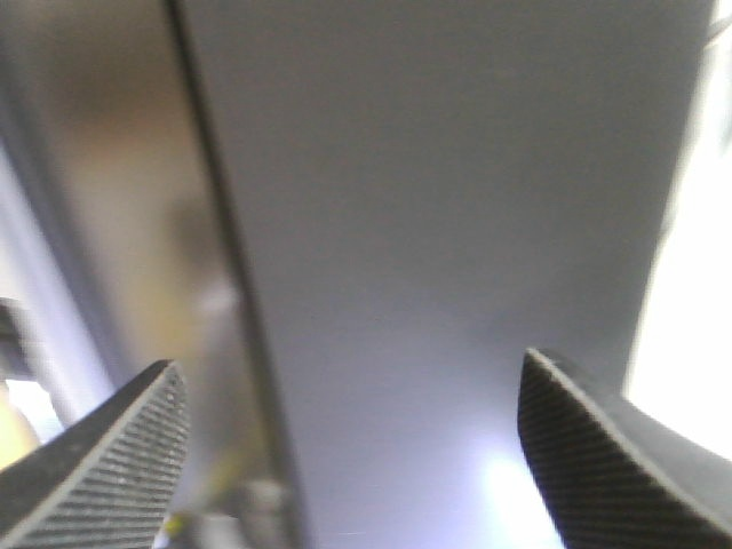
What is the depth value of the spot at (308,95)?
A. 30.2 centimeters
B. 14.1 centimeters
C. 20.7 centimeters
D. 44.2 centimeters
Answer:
D.
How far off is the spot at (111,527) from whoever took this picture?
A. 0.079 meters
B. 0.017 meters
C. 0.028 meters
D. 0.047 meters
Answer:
A.
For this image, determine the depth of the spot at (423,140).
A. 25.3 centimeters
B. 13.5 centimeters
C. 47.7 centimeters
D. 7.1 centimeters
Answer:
C.
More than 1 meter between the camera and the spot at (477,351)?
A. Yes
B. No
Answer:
B.
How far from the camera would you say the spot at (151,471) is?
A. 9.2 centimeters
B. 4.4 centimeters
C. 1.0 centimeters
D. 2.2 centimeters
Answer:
A.
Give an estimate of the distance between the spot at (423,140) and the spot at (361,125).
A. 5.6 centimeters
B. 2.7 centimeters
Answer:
A.
